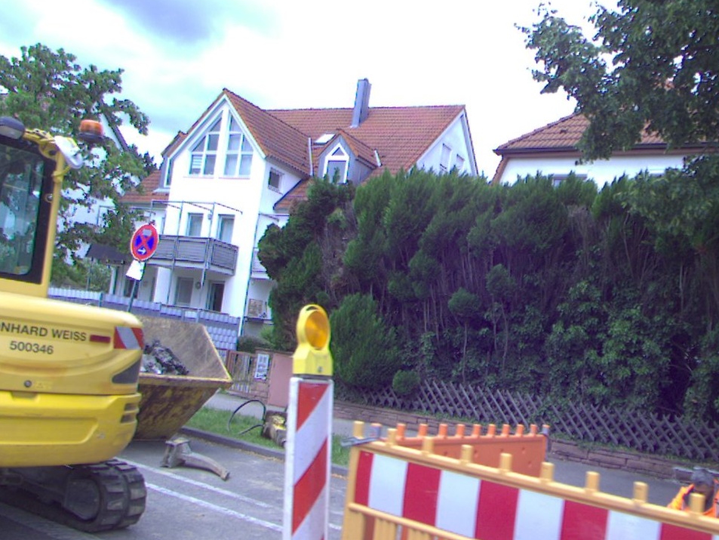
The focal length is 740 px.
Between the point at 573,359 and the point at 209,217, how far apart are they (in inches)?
932

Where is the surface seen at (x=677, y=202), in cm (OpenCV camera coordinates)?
(342, -71, 772)

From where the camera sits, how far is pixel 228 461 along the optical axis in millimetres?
9018

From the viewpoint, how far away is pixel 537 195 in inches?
480

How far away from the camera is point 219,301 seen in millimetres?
37028

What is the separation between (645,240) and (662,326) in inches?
53.6

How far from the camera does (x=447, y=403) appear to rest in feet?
43.2

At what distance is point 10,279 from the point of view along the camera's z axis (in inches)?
189

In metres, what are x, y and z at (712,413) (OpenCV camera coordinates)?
(5.48, 2.11, 10.82)

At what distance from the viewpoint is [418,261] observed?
1327cm

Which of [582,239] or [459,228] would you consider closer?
[582,239]

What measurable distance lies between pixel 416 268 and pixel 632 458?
4875 mm

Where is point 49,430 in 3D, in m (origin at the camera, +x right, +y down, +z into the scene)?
(-1.79, 0.91, 4.60)

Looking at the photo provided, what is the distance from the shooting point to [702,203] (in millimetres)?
7280

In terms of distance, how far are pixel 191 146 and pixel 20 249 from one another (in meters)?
30.6

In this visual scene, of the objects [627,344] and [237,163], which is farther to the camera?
[237,163]

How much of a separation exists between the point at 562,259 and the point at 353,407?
15.8 ft

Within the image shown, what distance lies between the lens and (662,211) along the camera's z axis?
7457 millimetres

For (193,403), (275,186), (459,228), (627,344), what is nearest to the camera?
(193,403)

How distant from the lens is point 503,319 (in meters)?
12.6

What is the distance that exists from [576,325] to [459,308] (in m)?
2.05

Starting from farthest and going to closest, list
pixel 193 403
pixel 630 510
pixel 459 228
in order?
pixel 459 228 > pixel 193 403 > pixel 630 510
